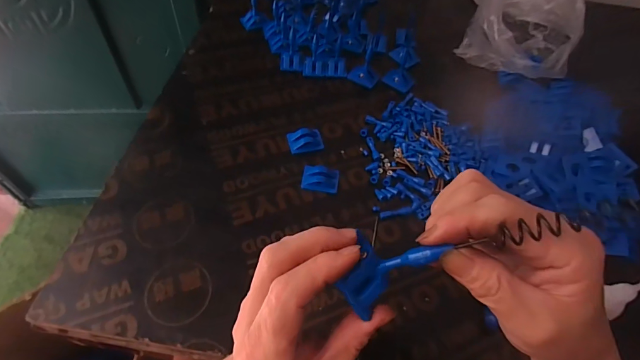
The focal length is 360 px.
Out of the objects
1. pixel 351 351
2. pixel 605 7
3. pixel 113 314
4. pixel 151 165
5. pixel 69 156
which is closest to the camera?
pixel 351 351

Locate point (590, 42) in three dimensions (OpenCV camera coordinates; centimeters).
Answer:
(65.0, -33.0, 86.3)

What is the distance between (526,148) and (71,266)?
1.857ft

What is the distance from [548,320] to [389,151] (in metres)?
0.326

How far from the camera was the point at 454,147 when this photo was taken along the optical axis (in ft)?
1.603

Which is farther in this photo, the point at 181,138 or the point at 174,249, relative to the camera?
the point at 181,138

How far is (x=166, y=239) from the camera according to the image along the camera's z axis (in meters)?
0.386

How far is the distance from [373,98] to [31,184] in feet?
4.113

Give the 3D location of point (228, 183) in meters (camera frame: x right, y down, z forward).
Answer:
(-0.110, 0.004, 0.432)

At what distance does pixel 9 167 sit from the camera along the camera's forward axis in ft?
3.709

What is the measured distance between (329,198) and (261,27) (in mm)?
356

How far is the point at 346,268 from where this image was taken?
0.613 ft

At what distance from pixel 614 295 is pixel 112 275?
491 mm

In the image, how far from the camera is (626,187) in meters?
0.464

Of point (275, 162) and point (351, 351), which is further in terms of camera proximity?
point (275, 162)

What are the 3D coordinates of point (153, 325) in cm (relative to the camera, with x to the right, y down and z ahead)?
(-15.6, 13.7, 33.8)

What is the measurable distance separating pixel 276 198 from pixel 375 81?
257 mm

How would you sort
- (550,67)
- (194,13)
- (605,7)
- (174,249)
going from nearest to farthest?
(174,249) < (550,67) < (194,13) < (605,7)

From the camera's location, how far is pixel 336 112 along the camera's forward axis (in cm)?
52.0

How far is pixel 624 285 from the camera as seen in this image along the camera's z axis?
0.339 metres

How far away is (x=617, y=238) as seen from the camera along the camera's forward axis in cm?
42.0

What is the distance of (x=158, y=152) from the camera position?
0.447 metres

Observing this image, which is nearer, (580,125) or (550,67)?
(580,125)
